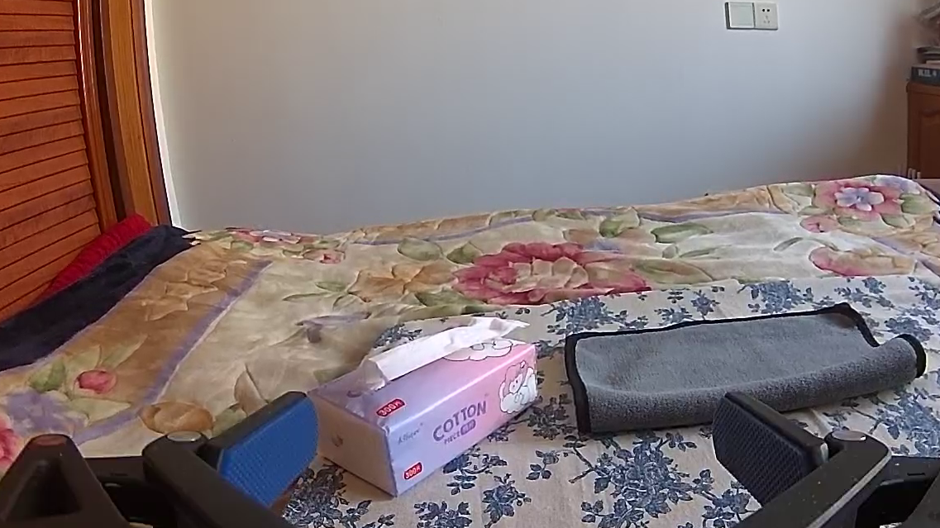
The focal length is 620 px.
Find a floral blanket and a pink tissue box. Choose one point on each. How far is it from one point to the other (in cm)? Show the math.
Floral blanket: pixel (530, 261), depth: about 85.0 cm
Pink tissue box: pixel (430, 414), depth: about 35.9 cm
Gap across the image: about 11.0 cm
Depth gap = 85.0 - 35.9 = 49.1 cm
Total distance = sqrt(gap across the image^2 + depth gap^2) = sqrt(11.0^2 + 49.1^2) = 50.3 cm
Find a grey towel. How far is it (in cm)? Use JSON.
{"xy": [727, 365], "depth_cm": 46.1}
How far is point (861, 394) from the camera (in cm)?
39.7
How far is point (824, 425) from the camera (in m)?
0.370
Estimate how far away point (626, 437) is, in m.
0.393
